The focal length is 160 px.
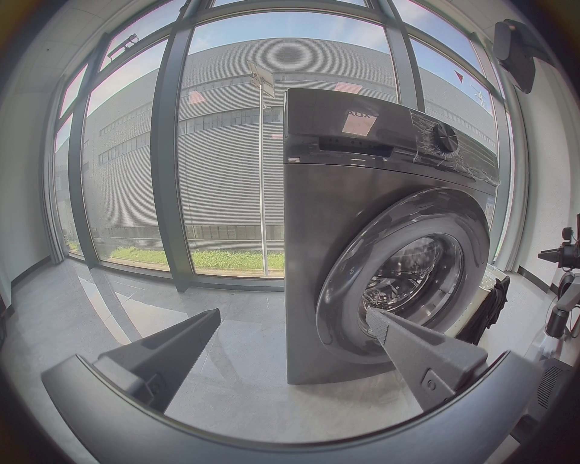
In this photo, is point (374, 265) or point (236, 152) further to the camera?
point (236, 152)

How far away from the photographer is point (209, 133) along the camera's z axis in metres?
0.73

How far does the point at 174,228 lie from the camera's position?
2.659 ft

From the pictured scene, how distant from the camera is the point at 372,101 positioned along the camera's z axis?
6.94 inches

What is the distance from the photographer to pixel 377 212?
0.743ft

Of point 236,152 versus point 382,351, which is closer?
point 382,351

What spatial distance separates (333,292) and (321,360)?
275 millimetres

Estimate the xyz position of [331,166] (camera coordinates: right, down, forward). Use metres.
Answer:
(0.060, -0.092, 0.207)

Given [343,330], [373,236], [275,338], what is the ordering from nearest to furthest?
1. [373,236]
2. [343,330]
3. [275,338]

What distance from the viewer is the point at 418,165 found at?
0.20 metres

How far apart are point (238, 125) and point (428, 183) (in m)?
0.87

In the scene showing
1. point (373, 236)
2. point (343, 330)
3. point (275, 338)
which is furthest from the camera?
point (275, 338)

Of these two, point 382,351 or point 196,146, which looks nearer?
point 382,351

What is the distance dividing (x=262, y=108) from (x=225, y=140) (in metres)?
0.26

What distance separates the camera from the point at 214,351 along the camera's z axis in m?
0.53

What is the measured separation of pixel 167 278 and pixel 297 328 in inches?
43.43

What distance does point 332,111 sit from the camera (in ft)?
0.59

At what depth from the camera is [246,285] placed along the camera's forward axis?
948mm

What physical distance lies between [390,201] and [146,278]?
1524 millimetres

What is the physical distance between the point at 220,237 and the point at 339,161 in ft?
2.88

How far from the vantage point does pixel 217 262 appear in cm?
97.6

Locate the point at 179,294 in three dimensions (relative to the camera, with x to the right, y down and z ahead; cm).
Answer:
(-70.5, 40.7, 85.4)

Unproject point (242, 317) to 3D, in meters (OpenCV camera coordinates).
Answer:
(-0.243, 0.443, 0.743)
